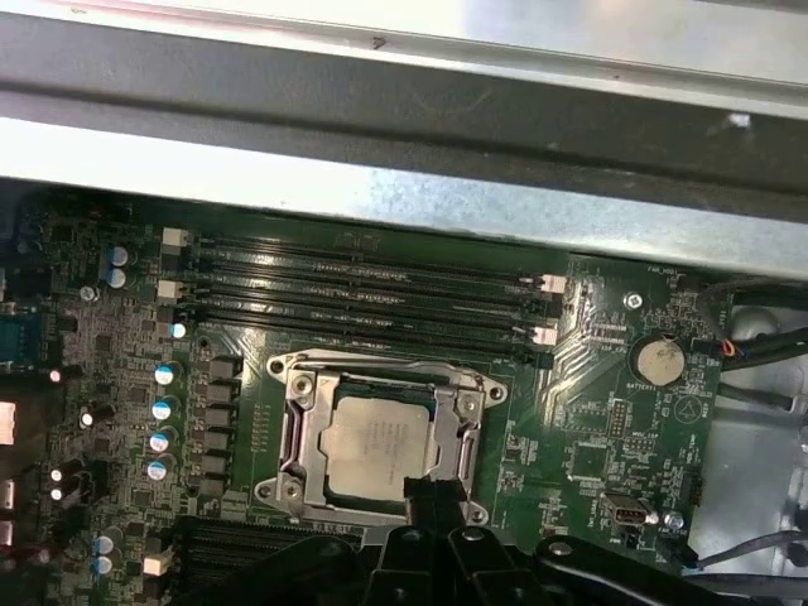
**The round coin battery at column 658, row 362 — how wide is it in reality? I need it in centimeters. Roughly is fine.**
roughly 2 centimeters

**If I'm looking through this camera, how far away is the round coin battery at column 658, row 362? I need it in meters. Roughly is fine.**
0.21 meters from the camera.

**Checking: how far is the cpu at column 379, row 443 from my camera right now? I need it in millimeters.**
Somewhere near 211 millimeters.

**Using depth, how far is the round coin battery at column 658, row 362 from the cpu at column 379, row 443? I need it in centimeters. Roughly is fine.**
12 centimeters or so.

